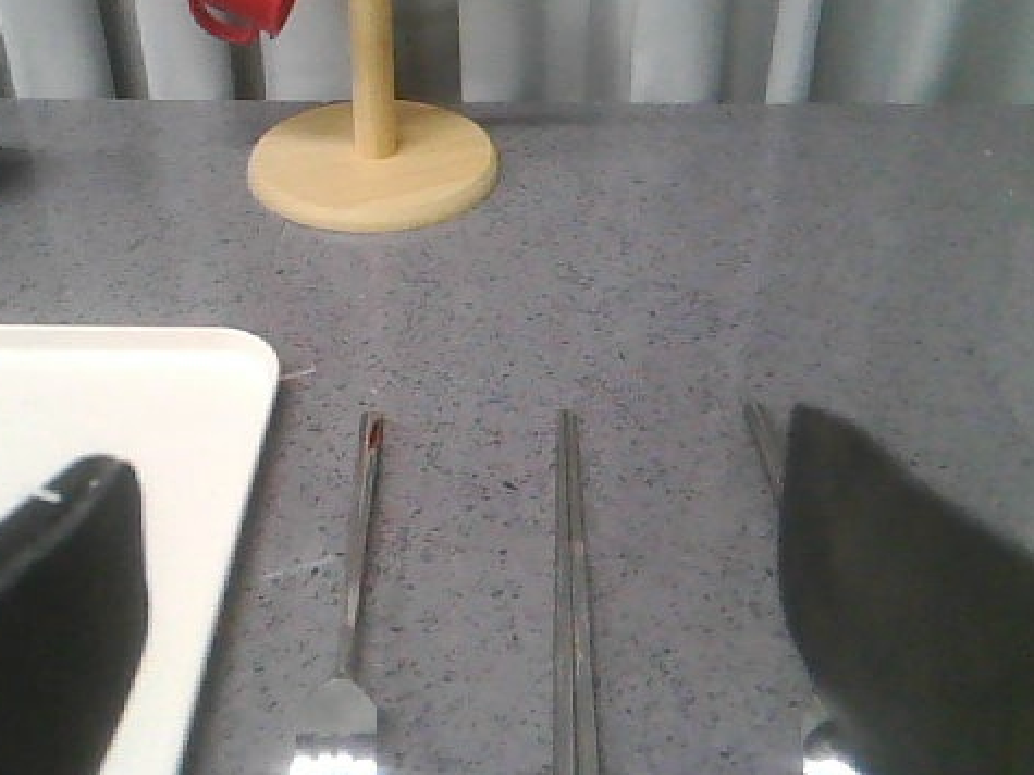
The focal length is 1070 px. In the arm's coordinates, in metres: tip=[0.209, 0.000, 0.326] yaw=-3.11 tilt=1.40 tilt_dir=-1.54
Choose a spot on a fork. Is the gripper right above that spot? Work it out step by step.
Fork: pixel (336, 734)
Spot straight below the gripper: below the picture
Offset right in the picture ≈ -0.051 m
Offset up in the picture ≈ 0.126 m
Picture right, in the arm's axes = (cos(yaw), sin(yaw)) = (cos(-3.11), sin(-3.11)) = (-1.000, -0.032)
Picture up, in the arm's axes = (-sin(yaw), cos(yaw)) = (0.032, -1.000)
Move = offset right × picture right + offset up × picture up = -0.051 × (-1.000, -0.032) + 0.126 × (0.032, -1.000) = (0.055, -0.124) m
Goal = tip + move = (0.209, 0.000) + (0.055, -0.124) = (0.264, -0.124) m
Length of the move = √(0.055² + (-0.124)²) = 0.136 m
Lined up (within 0.02 m)? 0.136 ≥ 0.02, so no
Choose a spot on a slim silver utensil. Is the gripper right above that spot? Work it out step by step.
Slim silver utensil: pixel (573, 712)
Spot straight below the gripper: below the picture
Offset right in the picture ≈ 0.022 m
Offset up in the picture ≈ 0.132 m
Picture right, in the arm's axes = (cos(yaw), sin(yaw)) = (cos(-3.11), sin(-3.11)) = (-1.000, -0.032)
Picture up, in the arm's axes = (-sin(yaw), cos(yaw)) = (0.032, -1.000)
Move = offset right × picture right + offset up × picture up = 0.022 × (-1.000, -0.032) + 0.132 × (0.032, -1.000) = (-0.018, -0.133) m
Goal = tip + move = (0.209, 0.000) + (-0.018, -0.133) = (0.191, -0.133) m
Length of the move = √((-0.018)² + (-0.133)²) = 0.134 m
Lined up (within 0.02 m)? 0.134 ≥ 0.02, so no
